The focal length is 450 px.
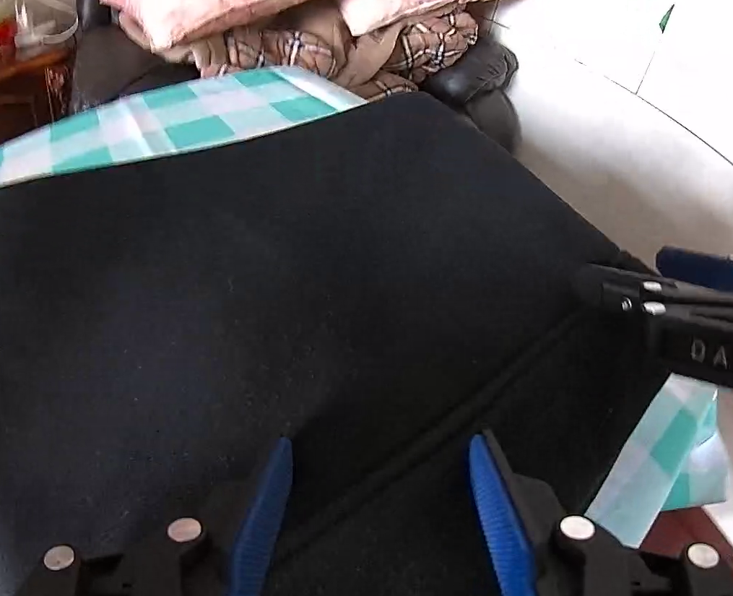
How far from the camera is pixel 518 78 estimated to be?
0.933 meters

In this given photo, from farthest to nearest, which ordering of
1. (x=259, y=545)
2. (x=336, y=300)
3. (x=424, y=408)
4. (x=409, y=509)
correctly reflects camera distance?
1. (x=336, y=300)
2. (x=424, y=408)
3. (x=409, y=509)
4. (x=259, y=545)

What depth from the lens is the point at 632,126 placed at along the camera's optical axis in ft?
2.510

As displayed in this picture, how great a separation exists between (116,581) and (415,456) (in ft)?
0.303

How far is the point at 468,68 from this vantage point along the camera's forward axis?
0.791 metres

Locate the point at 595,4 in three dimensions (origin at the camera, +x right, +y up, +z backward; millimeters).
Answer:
(471, 637, -702)

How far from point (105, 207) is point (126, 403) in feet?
0.347

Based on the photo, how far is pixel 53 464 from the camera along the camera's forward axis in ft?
0.357

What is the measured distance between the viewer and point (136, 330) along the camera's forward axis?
0.145 meters

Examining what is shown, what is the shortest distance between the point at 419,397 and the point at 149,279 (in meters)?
0.111

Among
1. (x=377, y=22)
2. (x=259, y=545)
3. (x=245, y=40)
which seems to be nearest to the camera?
(x=259, y=545)

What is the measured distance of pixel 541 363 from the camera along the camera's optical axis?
0.519ft

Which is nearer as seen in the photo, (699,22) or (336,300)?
(336,300)

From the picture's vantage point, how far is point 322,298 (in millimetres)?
164

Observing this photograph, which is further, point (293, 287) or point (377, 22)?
point (377, 22)

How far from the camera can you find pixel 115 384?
13.0 cm

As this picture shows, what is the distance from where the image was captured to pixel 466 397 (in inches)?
5.71

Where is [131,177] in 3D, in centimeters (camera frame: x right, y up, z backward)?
(-11.9, 6.3, -19.9)

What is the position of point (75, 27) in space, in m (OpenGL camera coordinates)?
(-0.669, 0.637, -0.719)

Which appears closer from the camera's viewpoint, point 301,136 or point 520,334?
point 520,334

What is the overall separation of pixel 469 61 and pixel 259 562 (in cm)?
92.5

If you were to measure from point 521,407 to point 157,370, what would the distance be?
0.411ft

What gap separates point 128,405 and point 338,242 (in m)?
0.104
